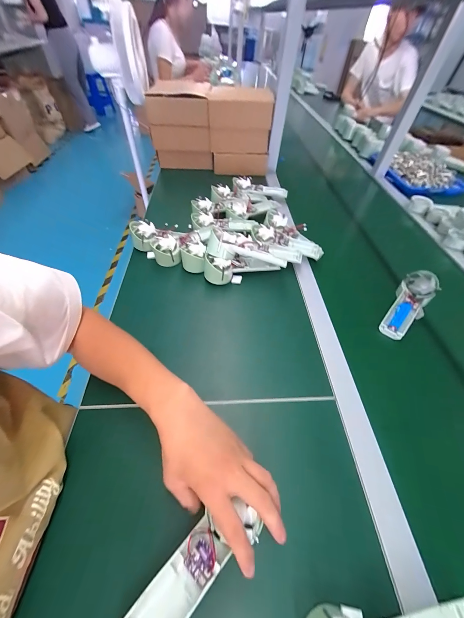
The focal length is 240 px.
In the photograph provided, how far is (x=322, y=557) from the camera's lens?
31.8 cm

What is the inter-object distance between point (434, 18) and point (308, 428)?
1781 millimetres

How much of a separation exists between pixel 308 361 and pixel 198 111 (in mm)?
784

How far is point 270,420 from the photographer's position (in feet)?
1.419

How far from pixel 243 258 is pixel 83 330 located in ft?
1.147

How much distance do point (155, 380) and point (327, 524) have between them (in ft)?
1.057

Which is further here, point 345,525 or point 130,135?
point 130,135

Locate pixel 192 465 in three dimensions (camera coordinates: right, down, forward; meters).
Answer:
(-0.040, 0.159, 0.238)

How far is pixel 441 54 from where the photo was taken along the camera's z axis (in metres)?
0.790

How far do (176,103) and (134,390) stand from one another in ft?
2.640

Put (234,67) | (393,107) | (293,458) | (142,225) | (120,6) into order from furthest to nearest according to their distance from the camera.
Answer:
(234,67)
(120,6)
(393,107)
(142,225)
(293,458)

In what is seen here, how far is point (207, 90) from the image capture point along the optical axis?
68.9 centimetres

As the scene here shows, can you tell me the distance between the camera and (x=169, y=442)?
25.2 centimetres

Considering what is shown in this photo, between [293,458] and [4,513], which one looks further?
[293,458]

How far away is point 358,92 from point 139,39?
1398 millimetres

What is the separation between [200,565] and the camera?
0.775 ft

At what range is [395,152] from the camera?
95.0 centimetres

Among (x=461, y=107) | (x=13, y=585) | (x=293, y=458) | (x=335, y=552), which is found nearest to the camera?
(x=13, y=585)

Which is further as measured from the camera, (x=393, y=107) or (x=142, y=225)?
(x=393, y=107)

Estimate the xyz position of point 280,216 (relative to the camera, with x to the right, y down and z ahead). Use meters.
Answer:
(0.126, -0.241, 0.615)

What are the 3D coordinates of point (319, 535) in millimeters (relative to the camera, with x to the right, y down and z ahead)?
(124, 320, 332)

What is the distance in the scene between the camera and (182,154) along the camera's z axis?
32.66 inches

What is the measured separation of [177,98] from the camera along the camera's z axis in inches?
26.52
